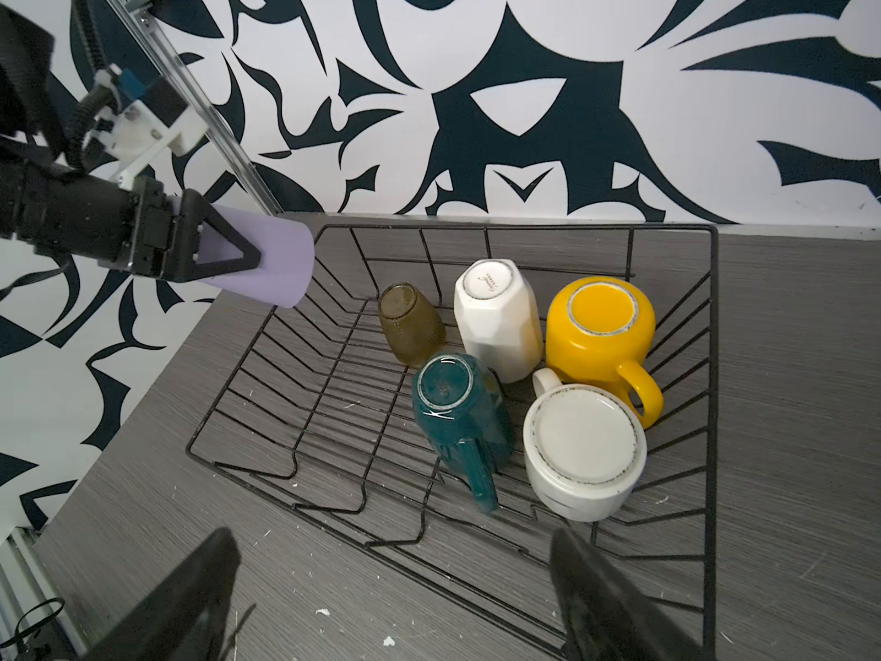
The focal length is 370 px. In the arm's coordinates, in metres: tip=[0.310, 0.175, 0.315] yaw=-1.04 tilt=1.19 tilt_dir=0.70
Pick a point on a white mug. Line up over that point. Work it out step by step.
White mug: pixel (585, 439)
Going straight down, the gripper lands at: (526, 621)
Offset right in the image ≈ 0.075 m
Offset up in the image ≈ 0.094 m
Image right, in the arm's axes = (cos(yaw), sin(yaw)) = (cos(-1.04), sin(-1.04)) = (0.506, -0.862)
Image up, in the arm's axes = (-sin(yaw), cos(yaw)) = (0.862, 0.506)
Move = offset right × image right + offset up × image up = 0.075 × (0.506, -0.862) + 0.094 × (0.862, 0.506) = (0.119, -0.017) m
Goal = tip + move = (0.310, 0.175) + (0.119, -0.017) = (0.429, 0.158) m
Distance to move = √(0.119² + (-0.017)²) = 0.120 m
Already lined up (within 0.02 m)? 0.120 ≥ 0.02, so no
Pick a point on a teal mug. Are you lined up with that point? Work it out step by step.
Teal mug: pixel (457, 393)
Going straight down, the gripper lands at: (526, 621)
Offset right in the image ≈ -0.008 m
Offset up in the image ≈ 0.130 m
Image right, in the arm's axes = (cos(yaw), sin(yaw)) = (cos(-1.04), sin(-1.04)) = (0.506, -0.862)
Image up, in the arm's axes = (-sin(yaw), cos(yaw)) = (0.862, 0.506)
Move = offset right × image right + offset up × image up = -0.008 × (0.506, -0.862) + 0.130 × (0.862, 0.506) = (0.108, 0.073) m
Goal = tip + move = (0.310, 0.175) + (0.108, 0.073) = (0.418, 0.248) m
Distance to move = √(0.108² + 0.073²) = 0.130 m
Lined up (within 0.02 m)? 0.130 ≥ 0.02, so no
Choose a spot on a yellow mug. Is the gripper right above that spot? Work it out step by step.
Yellow mug: pixel (600, 318)
Going straight down, the gripper lands at: (526, 621)
Offset right in the image ≈ 0.112 m
Offset up in the image ≈ 0.177 m
Image right, in the arm's axes = (cos(yaw), sin(yaw)) = (cos(-1.04), sin(-1.04)) = (0.506, -0.862)
Image up, in the arm's axes = (-sin(yaw), cos(yaw)) = (0.862, 0.506)
Move = offset right × image right + offset up × image up = 0.112 × (0.506, -0.862) + 0.177 × (0.862, 0.506) = (0.209, -0.007) m
Goal = tip + move = (0.310, 0.175) + (0.209, -0.007) = (0.519, 0.168) m
Distance to move = √(0.209² + (-0.007)²) = 0.209 m
Lined up (within 0.02 m)? 0.209 ≥ 0.02, so no
